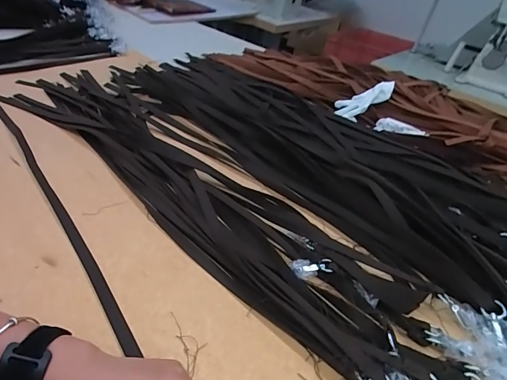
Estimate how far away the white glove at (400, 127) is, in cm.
79.3
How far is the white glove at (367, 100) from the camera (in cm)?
85.1
